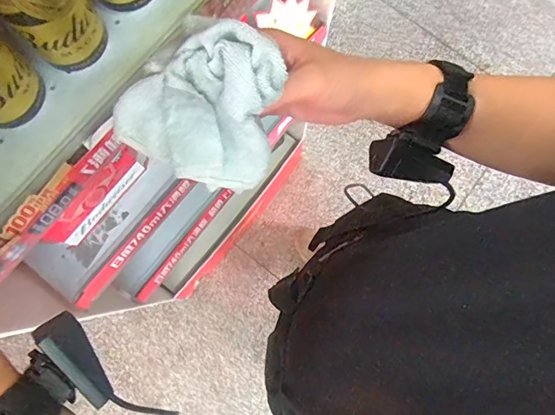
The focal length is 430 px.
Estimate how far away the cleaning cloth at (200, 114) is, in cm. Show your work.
Edges: (266, 36), (177, 178)
Real span ≈ 11.9 cm
Span in pixels = sqrt((266 - 177)^2 + (178 - 36)^2) = 168 px
Distance from the camera = focal length * real span / span in pixels = 430 * 11.9 / 168 = 30.5 cm
